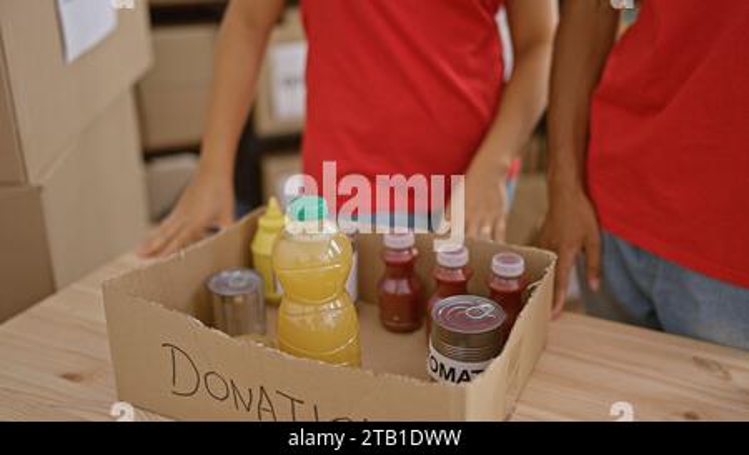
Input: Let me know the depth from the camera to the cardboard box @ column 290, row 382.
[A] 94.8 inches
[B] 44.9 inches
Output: [B] 44.9 inches
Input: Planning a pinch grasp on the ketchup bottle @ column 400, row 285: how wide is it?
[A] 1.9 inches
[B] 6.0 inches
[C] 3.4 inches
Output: [A] 1.9 inches
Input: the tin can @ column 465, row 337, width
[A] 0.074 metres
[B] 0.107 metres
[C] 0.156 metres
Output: [A] 0.074 metres
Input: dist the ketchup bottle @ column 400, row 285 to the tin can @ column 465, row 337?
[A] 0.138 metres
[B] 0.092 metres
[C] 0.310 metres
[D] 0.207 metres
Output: [D] 0.207 metres
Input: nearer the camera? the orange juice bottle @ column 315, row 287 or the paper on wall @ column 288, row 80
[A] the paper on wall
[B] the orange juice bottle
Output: [B] the orange juice bottle
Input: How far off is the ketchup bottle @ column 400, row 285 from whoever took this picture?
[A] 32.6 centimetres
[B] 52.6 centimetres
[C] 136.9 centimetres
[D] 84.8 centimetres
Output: [C] 136.9 centimetres
